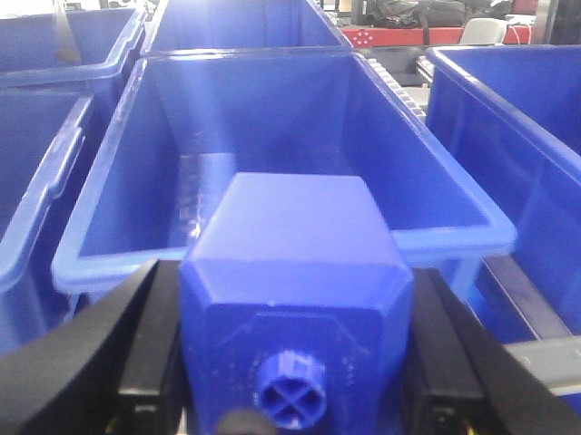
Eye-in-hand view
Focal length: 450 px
Question: Point to a knob-ended block, then give the depth in cm.
Answer: <295, 300>, 7.3 centimeters

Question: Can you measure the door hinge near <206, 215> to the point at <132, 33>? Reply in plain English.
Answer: I'd need a view that shows the door hinge, and this one doesn't.

